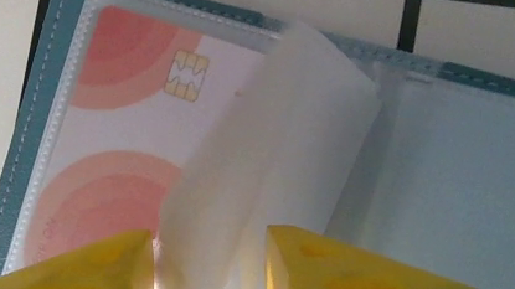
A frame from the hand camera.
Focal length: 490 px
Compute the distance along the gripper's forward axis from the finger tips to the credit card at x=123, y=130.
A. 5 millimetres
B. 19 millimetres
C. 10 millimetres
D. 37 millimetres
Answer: D. 37 millimetres
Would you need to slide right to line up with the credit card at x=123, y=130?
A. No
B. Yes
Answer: A. No
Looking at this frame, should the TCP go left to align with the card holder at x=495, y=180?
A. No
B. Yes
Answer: A. No
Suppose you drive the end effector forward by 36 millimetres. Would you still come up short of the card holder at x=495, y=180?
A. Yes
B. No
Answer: B. No
